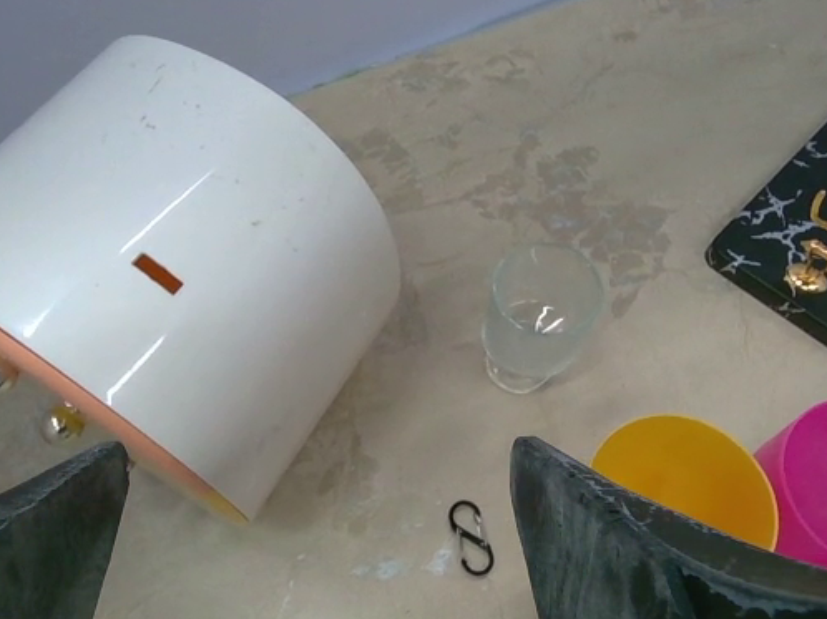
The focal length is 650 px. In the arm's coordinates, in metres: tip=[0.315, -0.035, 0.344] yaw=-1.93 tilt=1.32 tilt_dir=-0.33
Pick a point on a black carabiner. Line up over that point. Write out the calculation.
Black carabiner: at (467, 535)
Spot straight below the gripper: (387, 605)
Offset right in the picture ≈ 0.057 m
Offset up in the picture ≈ 0.045 m
Picture right, in the arm's axes = (cos(yaw), sin(yaw)) = (cos(-1.93), sin(-1.93)) = (-0.352, -0.936)
Picture up, in the arm's axes = (-sin(yaw), cos(yaw)) = (0.936, -0.352)
Move = offset right · picture right + offset up · picture up = 0.057 · (-0.352, -0.936) + 0.045 · (0.936, -0.352) = (0.022, -0.069) m
Target = tip + move = (0.315, -0.035) + (0.022, -0.069) = (0.337, -0.104) m
Length of the move = √(0.022² + (-0.069)²) = 0.072 m
Lined up already (within 0.02 m)? 0.072 ≥ 0.02, so no
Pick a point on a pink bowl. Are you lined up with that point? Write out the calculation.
Pink bowl: at (817, 463)
Spot straight below the gripper: (387, 605)
Offset right in the picture ≈ 0.236 m
Offset up in the picture ≈ 0.055 m
Picture right, in the arm's axes = (cos(yaw), sin(yaw)) = (cos(-1.93), sin(-1.93)) = (-0.352, -0.936)
Picture up, in the arm's axes = (-sin(yaw), cos(yaw)) = (0.936, -0.352)
Move = offset right · picture right + offset up · picture up = 0.236 · (-0.352, -0.936) + 0.055 · (0.936, -0.352) = (-0.032, -0.240) m
Target = tip + move = (0.315, -0.035) + (-0.032, -0.240) = (0.283, -0.275) m
Length of the move = √((-0.032)² + (-0.240)²) = 0.242 m
Lined up (within 0.02 m)? 0.242 ≥ 0.02, so no
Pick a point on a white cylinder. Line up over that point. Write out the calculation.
White cylinder: at (168, 248)
Spot straight below the gripper: (387, 605)
Offset right in the picture ≈ -0.078 m
Offset up in the picture ≈ 0.120 m
Picture right, in the arm's axes = (cos(yaw), sin(yaw)) = (cos(-1.93), sin(-1.93)) = (-0.352, -0.936)
Picture up, in the arm's axes = (-sin(yaw), cos(yaw)) = (0.936, -0.352)
Move = offset right · picture right + offset up · picture up = -0.078 · (-0.352, -0.936) + 0.120 · (0.936, -0.352) = (0.140, 0.031) m
Target = tip + move = (0.315, -0.035) + (0.140, 0.031) = (0.455, -0.004) m
Length of the move = √(0.140² + 0.031²) = 0.143 m
Lined up already (within 0.02 m)? 0.143 ≥ 0.02, so no
